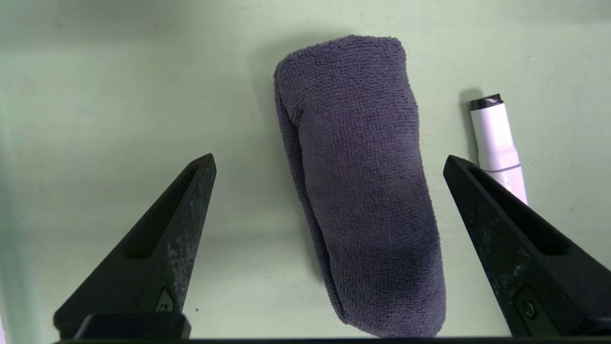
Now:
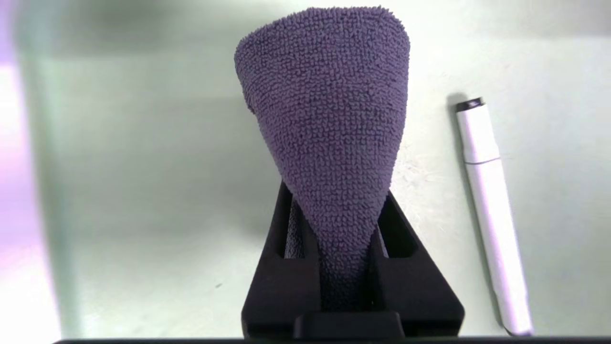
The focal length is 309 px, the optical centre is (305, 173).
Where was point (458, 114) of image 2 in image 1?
[472, 113]
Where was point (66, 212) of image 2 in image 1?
[21, 229]
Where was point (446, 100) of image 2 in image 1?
[458, 96]
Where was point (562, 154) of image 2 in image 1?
[591, 157]
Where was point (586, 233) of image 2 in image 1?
out of view
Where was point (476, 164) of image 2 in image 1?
[494, 172]
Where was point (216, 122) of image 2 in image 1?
[192, 124]
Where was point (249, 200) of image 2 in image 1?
[231, 214]
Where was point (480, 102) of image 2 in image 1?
[498, 100]
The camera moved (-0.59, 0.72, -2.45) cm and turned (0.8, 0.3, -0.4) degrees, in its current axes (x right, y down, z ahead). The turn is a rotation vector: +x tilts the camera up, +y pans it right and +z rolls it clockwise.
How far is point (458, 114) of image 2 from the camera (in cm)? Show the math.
Same point in image 1: (472, 113)
Lens distortion: small
Without the rotation = (472, 113) rotated by (-0.8, -0.3, 0.4) degrees = (470, 119)
Shift in x = 470 - 458 = 12 px
Pixels from centre = 470 - 305 = 165 px
Depth = (focal length * move right - pixels from centre * move ahead) / shift = (309 * (-0.59) - 165 * (-2.45)) / 12 = (-182.31 - (-404.25)) / 12 = 221.94 / 12 = 18.5 cm
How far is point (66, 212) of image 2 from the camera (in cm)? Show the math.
Same point in image 1: (21, 229)
Lens distortion: small
Without the rotation = (21, 229) rotated by (-0.8, -0.3, 0.4) degrees = (17, 232)
Shift in x = 17 - 66 = -49 px
Pixels from centre = 17 - 305 = -288 px
Depth = (focal length * move right - pixels from centre * move ahead) / shift = (309 * (-0.59) - (-288) * (-2.45)) / (-49) = (-182.31 - 705.6) / (-49) = -887.91 / (-49) = 18.1 cm
